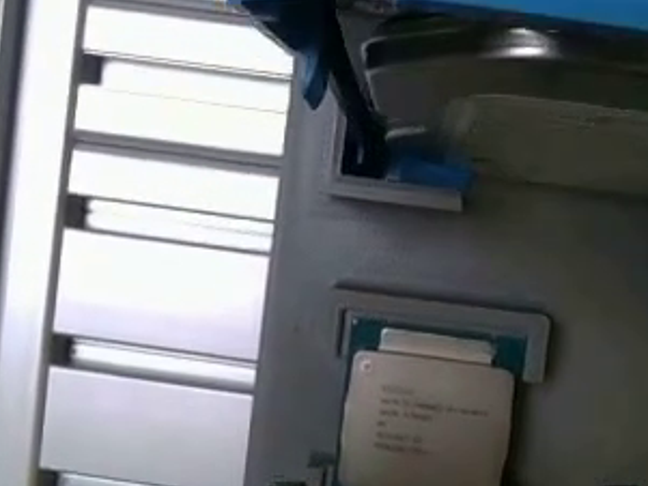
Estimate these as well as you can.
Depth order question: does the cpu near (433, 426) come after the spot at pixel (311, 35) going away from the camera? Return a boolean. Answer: true
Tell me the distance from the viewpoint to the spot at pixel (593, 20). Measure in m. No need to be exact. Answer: About 0.07 m.
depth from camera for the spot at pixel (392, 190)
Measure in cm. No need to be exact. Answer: The depth is 19 cm.
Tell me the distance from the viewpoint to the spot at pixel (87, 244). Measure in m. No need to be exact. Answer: 0.24 m or so.
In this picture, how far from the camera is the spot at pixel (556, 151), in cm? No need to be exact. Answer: About 15 cm.
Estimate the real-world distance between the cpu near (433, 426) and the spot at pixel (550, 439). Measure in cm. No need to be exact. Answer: My estimate is 4 cm.
